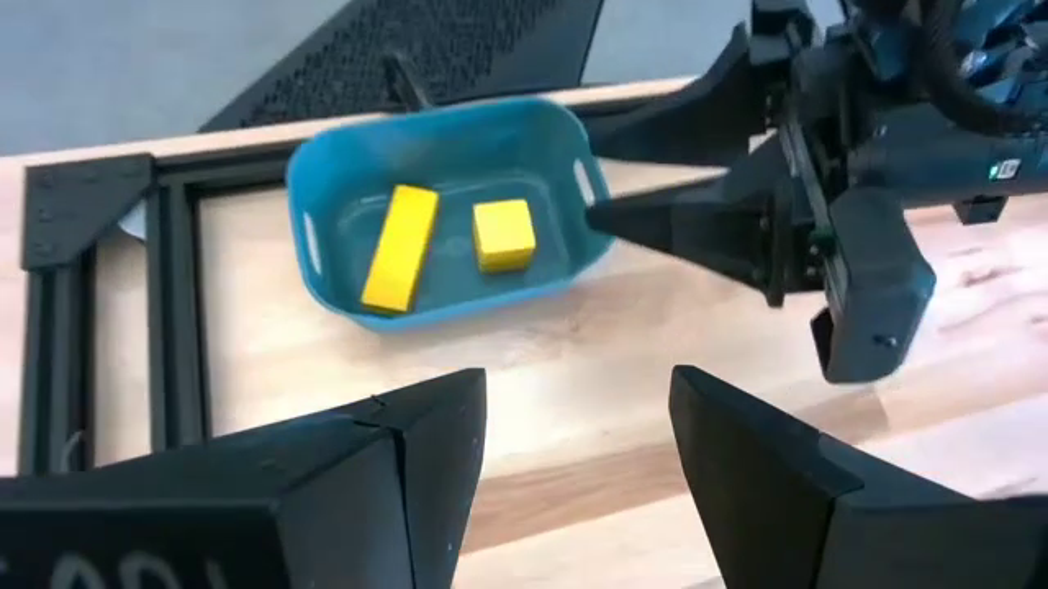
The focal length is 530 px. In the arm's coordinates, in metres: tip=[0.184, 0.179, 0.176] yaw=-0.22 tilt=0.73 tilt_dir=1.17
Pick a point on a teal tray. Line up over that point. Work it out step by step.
Teal tray: at (329, 182)
Spot straight below the gripper: (496, 460)
Error right in the image: about -0.099 m
Error up in the image: about 0.146 m
Image right, in the arm's axes = (cos(yaw), sin(yaw)) = (cos(-0.22), sin(-0.22)) = (0.976, -0.218)
Image up, in the arm's axes = (-sin(yaw), cos(yaw)) = (0.218, 0.976)
Move = error right * image right + error up * image up = -0.099 * (0.976, -0.218) + 0.146 * (0.218, 0.976) = (-0.065, 0.164) m
New position = tip + move = (0.184, 0.179) + (-0.065, 0.164) = (0.119, 0.343) m
Length of the move = sqrt((-0.065)^2 + 0.164^2) = 0.176 m
Lined up already (within 0.02 m)? 0.176 >= 0.02, so no
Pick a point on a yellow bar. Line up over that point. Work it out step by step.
Yellow bar: at (402, 246)
Spot straight below the gripper: (496, 460)
Error right in the image: about -0.058 m
Error up in the image: about 0.115 m
Image right, in the arm's axes = (cos(yaw), sin(yaw)) = (cos(-0.22), sin(-0.22)) = (0.976, -0.218)
Image up, in the arm's axes = (-sin(yaw), cos(yaw)) = (0.218, 0.976)
Move = error right * image right + error up * image up = -0.058 * (0.976, -0.218) + 0.115 * (0.218, 0.976) = (-0.032, 0.125) m
New position = tip + move = (0.184, 0.179) + (-0.032, 0.125) = (0.152, 0.304) m
Length of the move = sqrt((-0.032)^2 + 0.125^2) = 0.129 m
Lined up already (within 0.02 m)? 0.129 >= 0.02, so no
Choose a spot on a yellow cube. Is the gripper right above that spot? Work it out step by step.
Yellow cube: at (503, 233)
Spot straight below the gripper: (496, 460)
Error right in the image: about -0.001 m
Error up in the image: about 0.119 m
Image right, in the arm's axes = (cos(yaw), sin(yaw)) = (cos(-0.22), sin(-0.22)) = (0.976, -0.218)
Image up, in the arm's axes = (-sin(yaw), cos(yaw)) = (0.218, 0.976)
Move = error right * image right + error up * image up = -0.001 * (0.976, -0.218) + 0.119 * (0.218, 0.976) = (0.025, 0.116) m
New position = tip + move = (0.184, 0.179) + (0.025, 0.116) = (0.209, 0.295) m
Length of the move = sqrt(0.025^2 + 0.116^2) = 0.119 m
Lined up (within 0.02 m)? 0.119 >= 0.02, so no
